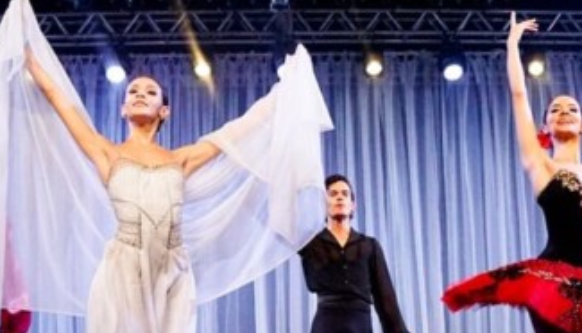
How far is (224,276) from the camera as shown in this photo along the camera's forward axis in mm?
4087

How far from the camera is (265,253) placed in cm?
409

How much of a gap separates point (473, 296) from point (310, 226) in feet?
2.25

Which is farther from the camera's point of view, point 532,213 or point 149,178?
point 532,213

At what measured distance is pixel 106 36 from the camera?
8551mm

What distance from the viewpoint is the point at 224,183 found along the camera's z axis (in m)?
4.10

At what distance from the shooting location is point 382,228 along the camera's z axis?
911 centimetres

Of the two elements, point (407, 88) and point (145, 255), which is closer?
point (145, 255)

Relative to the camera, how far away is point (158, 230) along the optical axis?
357cm

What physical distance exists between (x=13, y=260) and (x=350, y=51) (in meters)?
5.81

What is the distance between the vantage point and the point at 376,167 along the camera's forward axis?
30.4 ft

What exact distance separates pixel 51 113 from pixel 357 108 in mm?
5548

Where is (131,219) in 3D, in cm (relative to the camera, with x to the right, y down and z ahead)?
(-55, 18, 356)

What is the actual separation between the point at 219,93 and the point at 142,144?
566 centimetres

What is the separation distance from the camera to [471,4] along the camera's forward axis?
881 cm

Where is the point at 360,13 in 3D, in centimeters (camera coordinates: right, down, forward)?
(59, -128, 876)

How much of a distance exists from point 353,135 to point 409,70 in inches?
31.8

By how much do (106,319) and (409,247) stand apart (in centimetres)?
588

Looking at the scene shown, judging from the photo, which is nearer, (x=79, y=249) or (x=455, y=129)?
(x=79, y=249)

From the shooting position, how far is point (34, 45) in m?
3.95

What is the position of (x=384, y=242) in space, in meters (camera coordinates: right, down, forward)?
(0.83, 0.68, 9.07)
